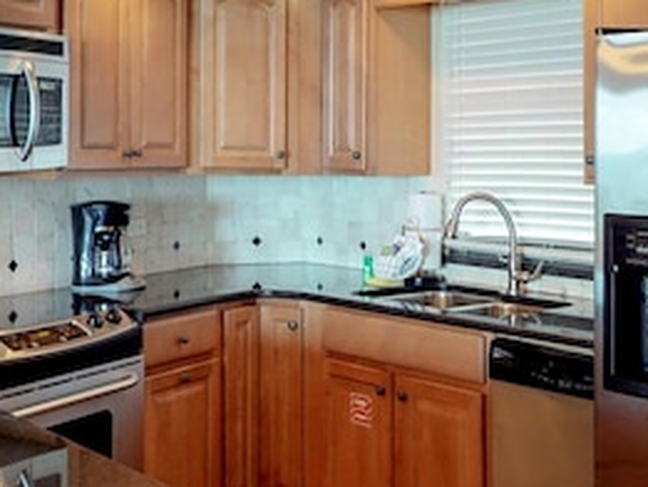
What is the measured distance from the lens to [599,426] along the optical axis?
8.95 feet

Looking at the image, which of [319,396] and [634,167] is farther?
[319,396]

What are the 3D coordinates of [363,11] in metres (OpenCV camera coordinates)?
(0.14, -0.88, 4.32)

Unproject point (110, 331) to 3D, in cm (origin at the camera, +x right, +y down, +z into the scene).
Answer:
(-67, 28, 340)

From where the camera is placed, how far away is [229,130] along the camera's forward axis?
431 centimetres

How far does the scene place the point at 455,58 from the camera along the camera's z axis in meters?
4.45

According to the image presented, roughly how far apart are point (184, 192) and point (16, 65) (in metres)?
1.37

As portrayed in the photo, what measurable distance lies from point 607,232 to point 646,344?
282mm

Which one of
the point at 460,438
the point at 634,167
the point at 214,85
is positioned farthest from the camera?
the point at 214,85

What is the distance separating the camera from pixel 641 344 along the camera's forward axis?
267 centimetres

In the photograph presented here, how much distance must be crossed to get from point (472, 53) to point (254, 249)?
1.27m

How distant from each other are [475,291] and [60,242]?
1.57 m

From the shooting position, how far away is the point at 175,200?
183 inches

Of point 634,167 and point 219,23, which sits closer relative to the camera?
point 634,167

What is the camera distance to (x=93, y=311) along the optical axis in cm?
349

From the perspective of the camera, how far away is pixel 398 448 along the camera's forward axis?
3.75 m

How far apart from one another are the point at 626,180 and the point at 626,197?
4 centimetres

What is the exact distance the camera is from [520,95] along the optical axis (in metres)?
4.23

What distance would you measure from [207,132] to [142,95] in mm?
345

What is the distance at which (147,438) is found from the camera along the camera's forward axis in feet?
11.9

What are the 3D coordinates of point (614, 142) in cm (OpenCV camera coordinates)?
(67, -23, 267)

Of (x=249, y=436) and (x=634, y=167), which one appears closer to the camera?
(x=634, y=167)

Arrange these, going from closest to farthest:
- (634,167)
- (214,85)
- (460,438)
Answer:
(634,167) → (460,438) → (214,85)
